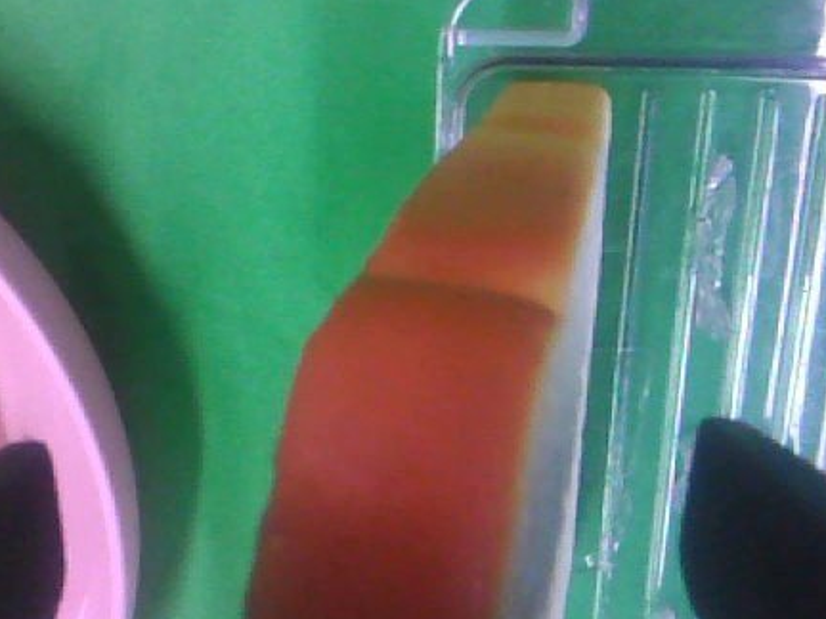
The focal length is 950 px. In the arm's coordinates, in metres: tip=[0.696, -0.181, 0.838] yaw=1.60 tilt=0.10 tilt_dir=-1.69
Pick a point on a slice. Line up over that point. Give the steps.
Slice: at (404, 616)
Where the gripper would land: (391, 258)
Error right in the picture ≈ 0.007 m
Error up in the picture ≈ 0.020 m, ignoring height (the point only appears below the landing spot because of the viewpoint)
Picture right, in the arm's axes = (cos(yaw), sin(yaw)) = (cos(1.60), sin(1.60)) = (-0.029, 1.000)
Picture up, in the arm's axes = (-sin(yaw), cos(yaw)) = (-1.000, -0.029)
Move = error right · picture right + error up · picture up = 0.007 · (-0.029, 1.000) + 0.020 · (-1.000, -0.029) = (-0.020, 0.006) m
Goal = tip + move = (0.696, -0.181) + (-0.020, 0.006) = (0.676, -0.175) m
Length of the move = √((-0.020)² + 0.006²) = 0.021 m
Lined up already (within 0.02 m)? 0.021 ≥ 0.02, so no
